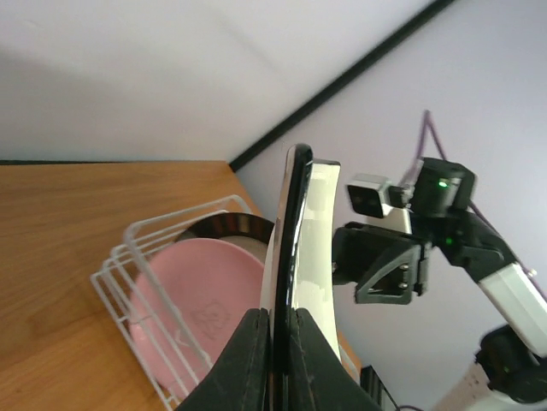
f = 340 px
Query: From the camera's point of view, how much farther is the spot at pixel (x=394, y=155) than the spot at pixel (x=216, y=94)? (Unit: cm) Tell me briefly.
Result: About 29.9 centimeters further away.
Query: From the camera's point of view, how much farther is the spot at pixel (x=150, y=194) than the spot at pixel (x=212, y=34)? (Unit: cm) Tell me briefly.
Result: About 16.7 centimeters further away.
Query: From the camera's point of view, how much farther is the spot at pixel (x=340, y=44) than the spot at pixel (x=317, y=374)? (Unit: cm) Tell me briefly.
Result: About 66.5 centimeters further away.
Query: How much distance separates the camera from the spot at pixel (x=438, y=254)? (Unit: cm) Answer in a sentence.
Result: It's 88.6 centimeters away.
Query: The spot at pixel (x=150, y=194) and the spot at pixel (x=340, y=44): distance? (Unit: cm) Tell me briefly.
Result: Looks like 51.0 centimeters.
